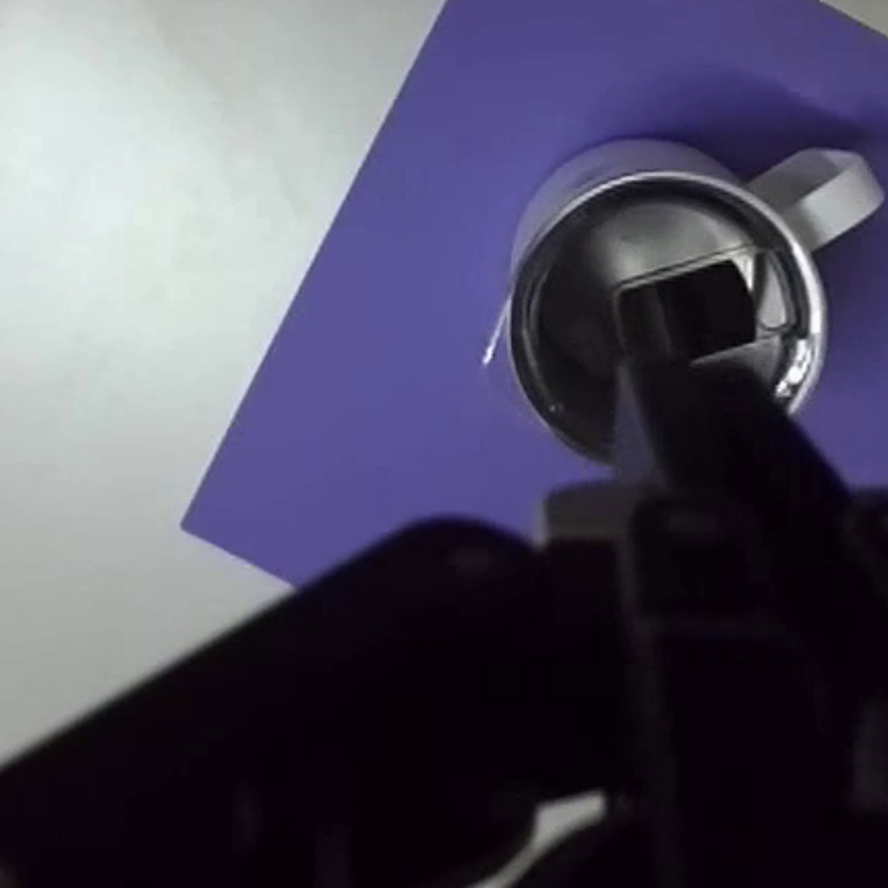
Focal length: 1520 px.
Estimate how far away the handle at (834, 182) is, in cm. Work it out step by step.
Real size ≈ 2.8 cm
Edge pixels: (784, 216), (867, 161)
Size in pixels = √((867 − 784)² + (216 − 161)²) = 100 px
Distance from the camera = focal length × real size / size in pixels = 1520 × 2.8 / 100 = 42.6 cm
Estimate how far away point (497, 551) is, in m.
0.121
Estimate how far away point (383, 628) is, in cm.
11.0
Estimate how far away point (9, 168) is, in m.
0.516
